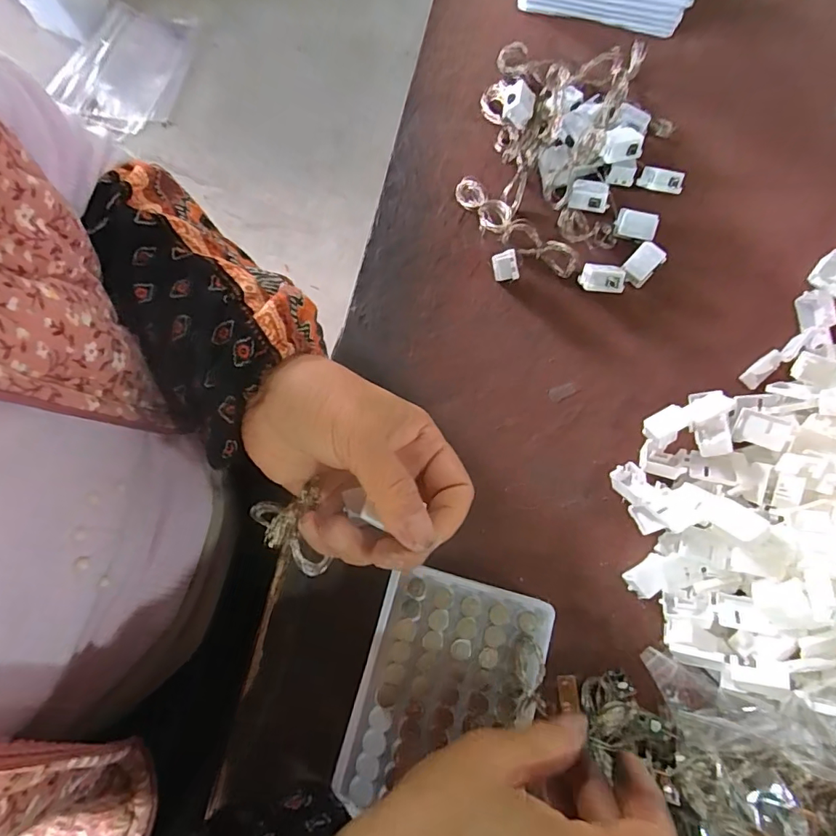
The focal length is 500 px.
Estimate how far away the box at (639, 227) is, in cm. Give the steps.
Edge pixels: (614, 221), (656, 230)
Physical size: about 3.1 cm
Apparent size = sqrt((656 - 614)^2 + (230 - 221)^2) = 43 px
Distance = focal length * physical size / apparent size = 500 * 3.1 / 43 = 36.0 cm
